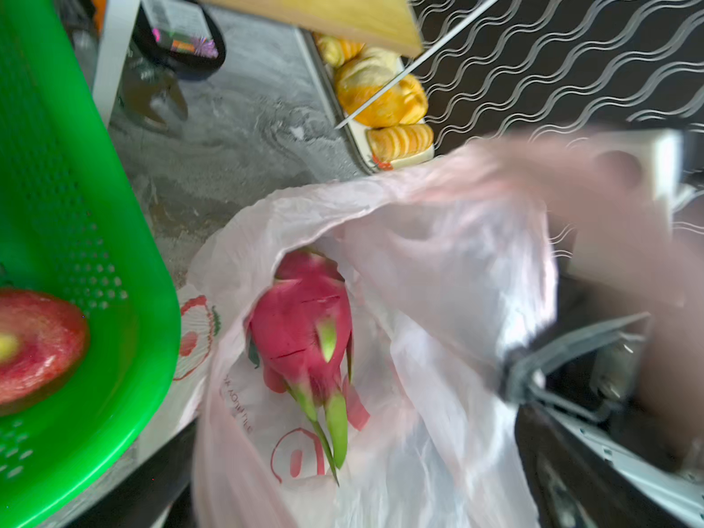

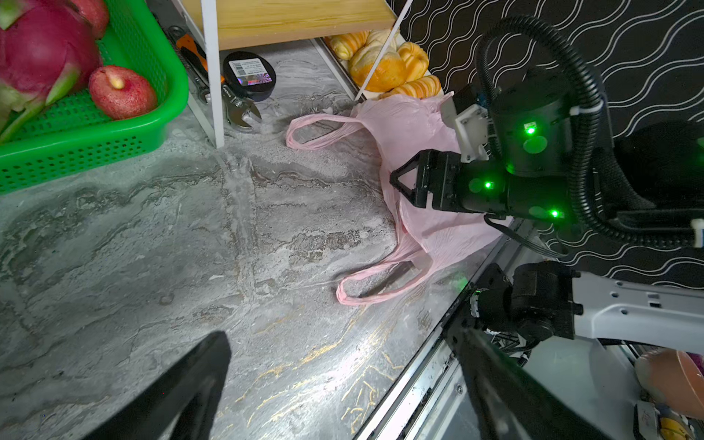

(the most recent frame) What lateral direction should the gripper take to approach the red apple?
Left.
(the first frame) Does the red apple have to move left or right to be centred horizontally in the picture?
Right.
